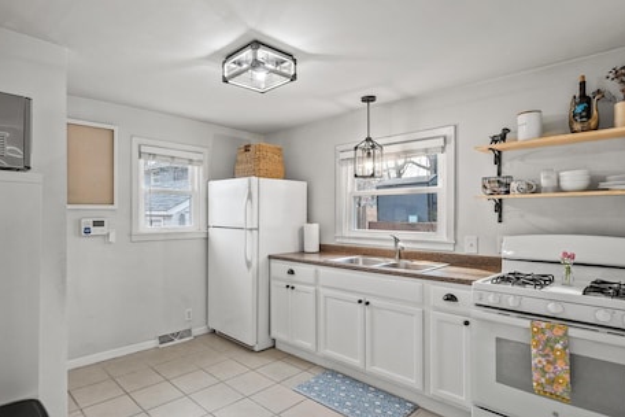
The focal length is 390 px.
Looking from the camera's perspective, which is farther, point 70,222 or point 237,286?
point 237,286

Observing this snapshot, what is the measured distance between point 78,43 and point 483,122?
2850mm

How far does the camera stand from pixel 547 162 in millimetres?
2885

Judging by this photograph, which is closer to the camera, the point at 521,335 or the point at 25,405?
the point at 25,405

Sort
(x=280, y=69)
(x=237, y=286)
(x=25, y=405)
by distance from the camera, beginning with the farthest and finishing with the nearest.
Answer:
(x=237, y=286), (x=280, y=69), (x=25, y=405)

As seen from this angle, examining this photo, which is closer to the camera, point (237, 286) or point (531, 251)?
point (531, 251)

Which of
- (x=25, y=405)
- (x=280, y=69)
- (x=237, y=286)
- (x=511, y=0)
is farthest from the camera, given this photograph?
(x=237, y=286)

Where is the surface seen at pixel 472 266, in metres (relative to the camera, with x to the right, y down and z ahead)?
(1.22, 0.46, 3.18)

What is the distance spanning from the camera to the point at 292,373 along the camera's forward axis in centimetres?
322

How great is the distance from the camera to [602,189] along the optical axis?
260 centimetres

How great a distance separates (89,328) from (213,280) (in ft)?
4.18

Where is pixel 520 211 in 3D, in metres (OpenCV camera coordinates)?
(1.45, 0.03, 2.97)

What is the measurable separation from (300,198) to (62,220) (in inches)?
95.7

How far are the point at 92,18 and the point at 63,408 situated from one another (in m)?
2.24

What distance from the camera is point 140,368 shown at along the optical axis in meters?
3.17

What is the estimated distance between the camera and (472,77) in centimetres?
308

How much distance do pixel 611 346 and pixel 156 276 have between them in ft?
11.2

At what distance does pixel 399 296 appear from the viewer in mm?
2853

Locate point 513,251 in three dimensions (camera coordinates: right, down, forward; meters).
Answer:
(1.36, 0.31, 2.85)

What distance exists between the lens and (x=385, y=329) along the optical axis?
292 centimetres

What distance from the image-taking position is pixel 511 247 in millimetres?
2862

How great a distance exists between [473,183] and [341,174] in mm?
1278

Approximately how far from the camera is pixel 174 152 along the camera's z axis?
12.8ft
